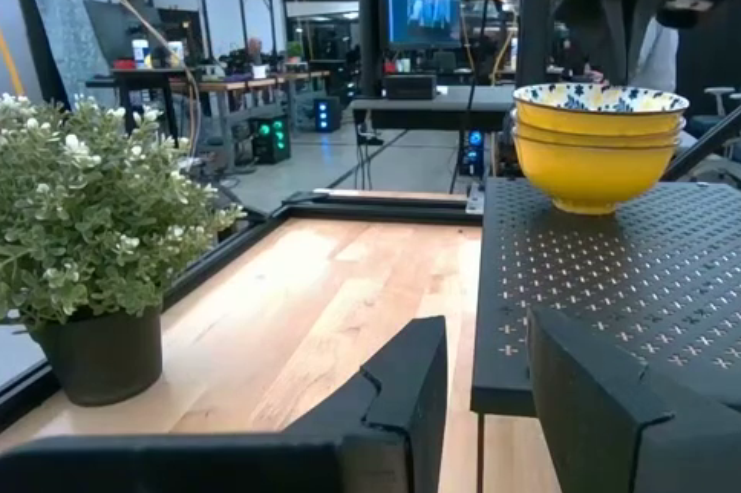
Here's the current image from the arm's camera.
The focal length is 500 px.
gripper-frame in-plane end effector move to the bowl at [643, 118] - Right: 0.119 m / up: 0.019 m
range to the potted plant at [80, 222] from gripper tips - 0.286 m
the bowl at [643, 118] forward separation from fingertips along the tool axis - 0.220 m
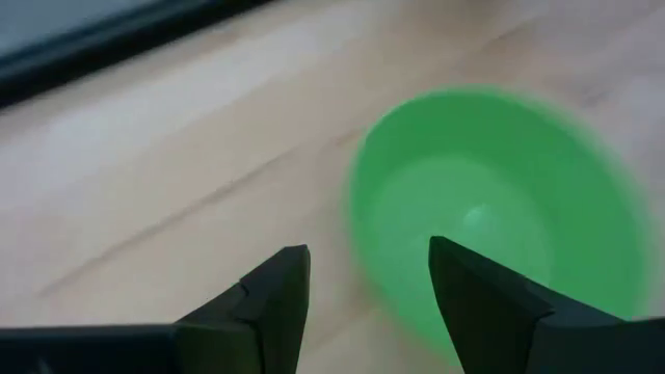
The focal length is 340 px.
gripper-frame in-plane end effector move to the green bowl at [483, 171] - Right: 0.063 m / up: 0.007 m
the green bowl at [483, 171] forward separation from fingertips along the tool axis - 0.063 m
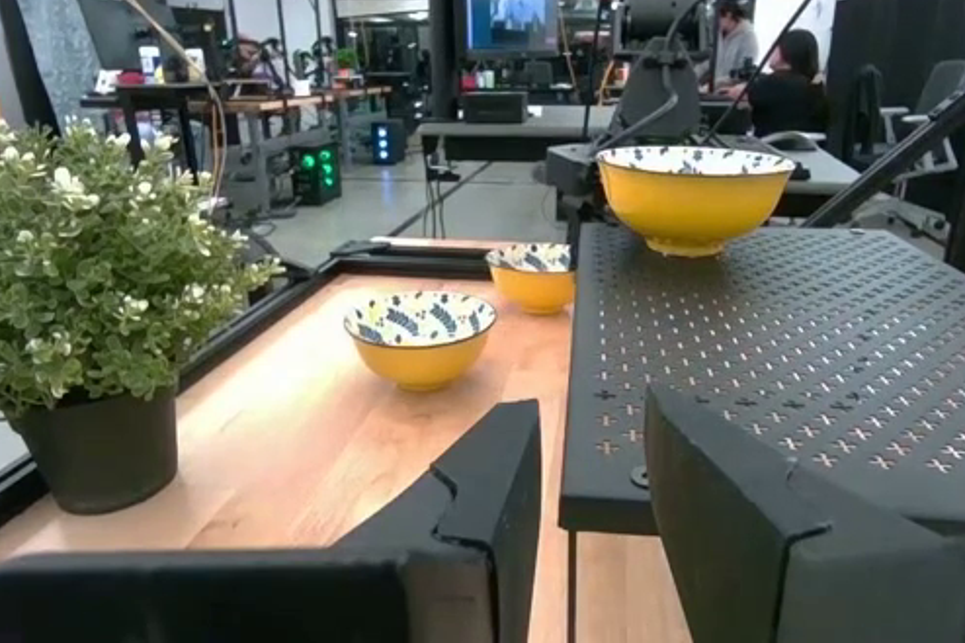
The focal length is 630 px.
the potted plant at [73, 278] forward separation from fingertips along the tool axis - 0.180 m
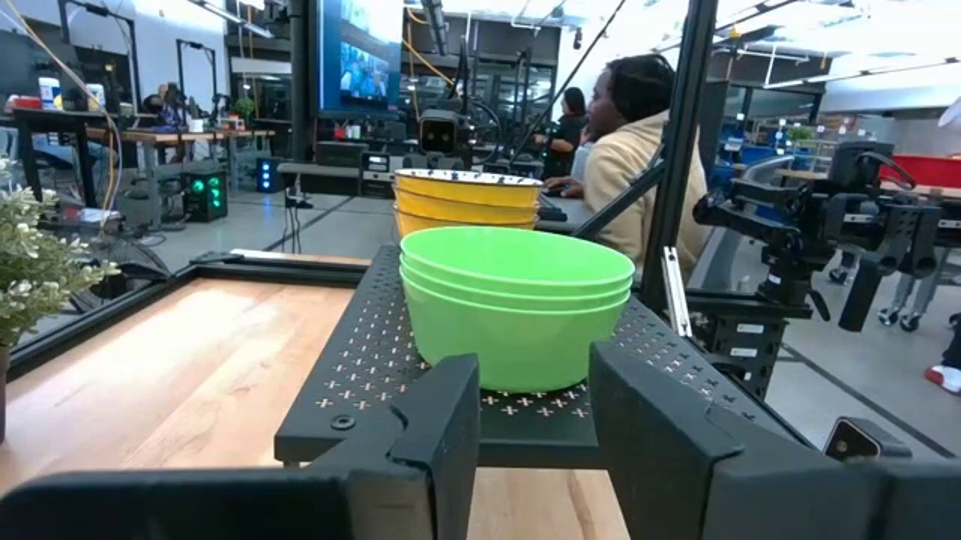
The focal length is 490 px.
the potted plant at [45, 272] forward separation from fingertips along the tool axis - 0.208 m
